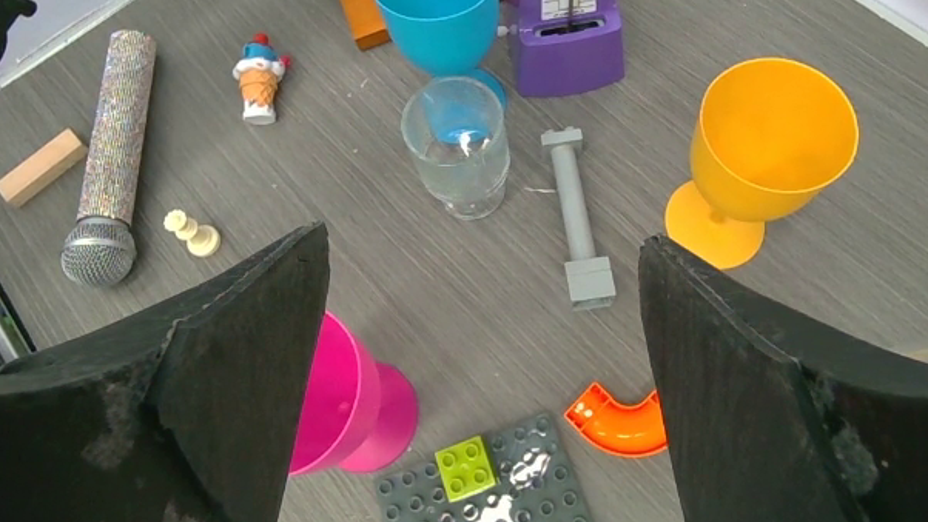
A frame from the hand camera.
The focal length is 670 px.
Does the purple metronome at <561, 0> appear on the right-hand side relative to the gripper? yes
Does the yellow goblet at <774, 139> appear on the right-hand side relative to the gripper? yes
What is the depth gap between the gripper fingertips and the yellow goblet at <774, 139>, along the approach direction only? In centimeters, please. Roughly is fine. approx. 20 cm
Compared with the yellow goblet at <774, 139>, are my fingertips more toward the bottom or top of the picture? bottom
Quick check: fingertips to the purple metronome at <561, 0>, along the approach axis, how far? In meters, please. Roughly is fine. approx. 0.34 m
